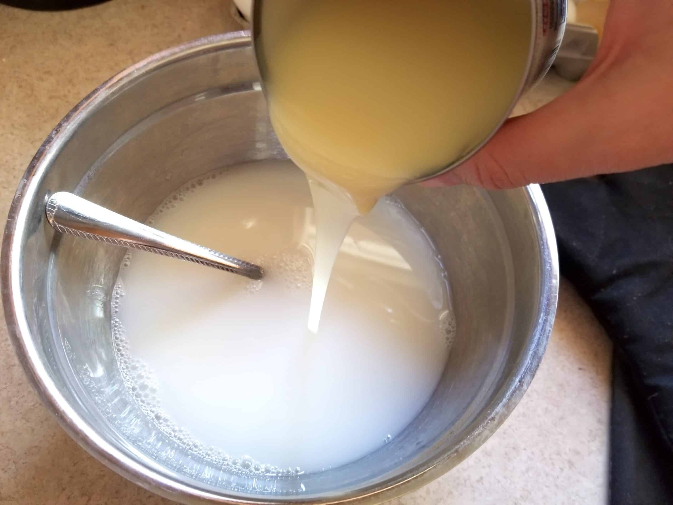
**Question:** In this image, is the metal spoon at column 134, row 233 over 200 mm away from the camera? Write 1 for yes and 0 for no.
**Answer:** 1

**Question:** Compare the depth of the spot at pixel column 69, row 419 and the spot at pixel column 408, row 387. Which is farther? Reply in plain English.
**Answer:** The spot at pixel column 408, row 387 is more distant.

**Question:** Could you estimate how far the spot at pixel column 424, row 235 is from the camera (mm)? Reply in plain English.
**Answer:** Looks like 372 mm.

